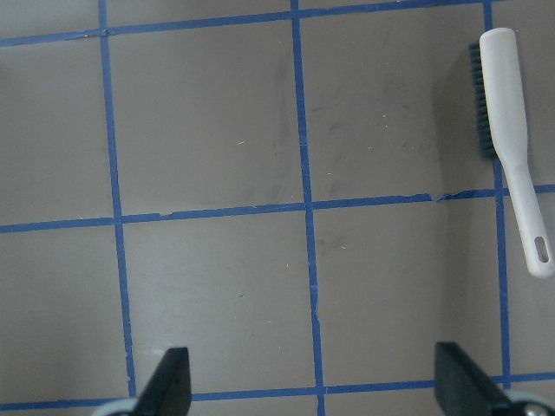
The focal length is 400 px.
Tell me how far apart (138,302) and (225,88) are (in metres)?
0.296

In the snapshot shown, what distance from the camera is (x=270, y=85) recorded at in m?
0.505

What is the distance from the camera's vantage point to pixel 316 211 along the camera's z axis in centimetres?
51.0

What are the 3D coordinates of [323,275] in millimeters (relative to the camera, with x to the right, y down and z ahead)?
(58, 84, 514)

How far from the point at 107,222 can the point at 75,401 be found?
9.64 inches

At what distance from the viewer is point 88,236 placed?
52.1 cm

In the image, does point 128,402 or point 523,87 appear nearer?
point 523,87

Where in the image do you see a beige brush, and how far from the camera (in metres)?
(508, 131), 0.444 metres

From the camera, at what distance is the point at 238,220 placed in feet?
1.686

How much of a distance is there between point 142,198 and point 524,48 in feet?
1.675

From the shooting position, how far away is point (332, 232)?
511 millimetres

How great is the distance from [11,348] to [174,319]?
22.4 cm

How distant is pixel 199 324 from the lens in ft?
1.713

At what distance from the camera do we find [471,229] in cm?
50.5

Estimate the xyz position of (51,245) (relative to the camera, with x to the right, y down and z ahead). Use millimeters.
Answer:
(-296, 48, 524)

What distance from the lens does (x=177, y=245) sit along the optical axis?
0.518 m
